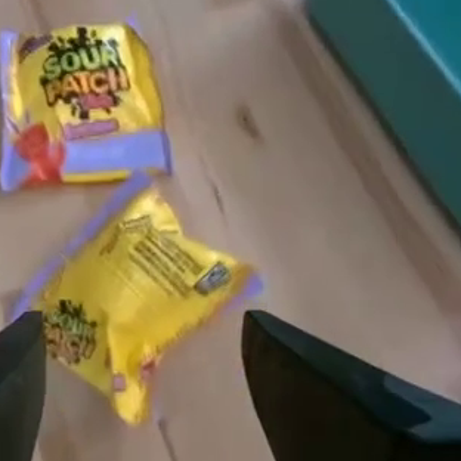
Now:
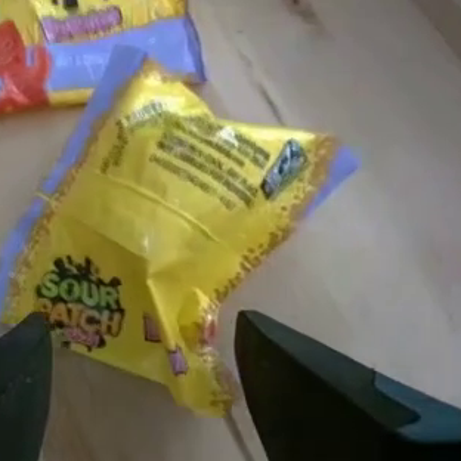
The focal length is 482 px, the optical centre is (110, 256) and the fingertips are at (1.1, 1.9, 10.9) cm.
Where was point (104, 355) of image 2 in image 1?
[77, 368]
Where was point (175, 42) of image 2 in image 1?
[153, 146]
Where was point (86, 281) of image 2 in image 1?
[77, 318]
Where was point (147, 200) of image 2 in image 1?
[119, 279]
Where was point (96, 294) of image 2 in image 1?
[81, 328]
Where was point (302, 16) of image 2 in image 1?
[249, 132]
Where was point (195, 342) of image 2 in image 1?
[135, 373]
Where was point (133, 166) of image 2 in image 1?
[117, 256]
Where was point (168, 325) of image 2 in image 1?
[116, 359]
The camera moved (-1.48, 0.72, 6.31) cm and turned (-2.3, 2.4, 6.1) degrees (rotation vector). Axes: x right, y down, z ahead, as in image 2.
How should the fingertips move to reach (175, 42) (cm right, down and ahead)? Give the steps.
Match in image 1: (153, 146)
Lens distortion: small
Corrected for the turn = (153, 146) rotated by (2.3, -2.4, -6.1) degrees = (120, 123)
Disparity in y = 123 - 42 = 81 px
Pixels from centre = 123 - 256 = -133 px
Depth = (focal length * move down - pixels from centre * move ahead) / disparity = (482 * 0.72 - (-133) * 6.31) / 81 = (347.04 - (-839.23)) / 81 = 1186.27 / 81 = 14.6 cm
Right of the camera = (x - centre x) * depth / focal length = (175 - 110) * 14.6 / 482 = 2.0 cm
Down from the camera = (y - centre y) * depth / focal length = (42 - 256) * 14.6 / 482 = -6.5 cm
From the fingertips = (right, down, depth) - fingertips = (2.0, -6.5, 14.6) - (1.1, 1.9, 10.9) = (0.9, -8.4, 3.7) cm
If I closed now, would that point be between the fingertips? no
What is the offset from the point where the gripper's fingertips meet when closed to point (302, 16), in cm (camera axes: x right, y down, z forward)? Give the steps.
Match in image 1: (249, 132)
Lens distortion: small
Corrected for the turn = (249, 132) rotated by (2.3, -2.4, -6.1) degrees = (214, 100)
Disparity in x = 214 - 302 = -88 px
Pixels from centre = 214 - 110 = 104 px
Depth = (focal length * move right - pixels from centre * move ahead) / disparity = (482 * (-1.48) - 104 * 6.31) / (-88) = (-713.36 - 656.24) / (-88) = -1369.6 / (-88) = 15.6 cm
Right of the camera = (x - centre x) * depth / focal length = (302 - 110) * 15.6 / 482 = 6.2 cm
Down from the camera = (y - centre y) * depth / focal length = (16 - 256) * 15.6 / 482 = -7.8 cm
From the fingertips = (right, down, depth) - fingertips = (6.2, -7.8, 15.6) - (1.1, 1.9, 10.9) = (5.1, -9.7, 4.7) cm
If I closed now, would that point be between the fingertips? no
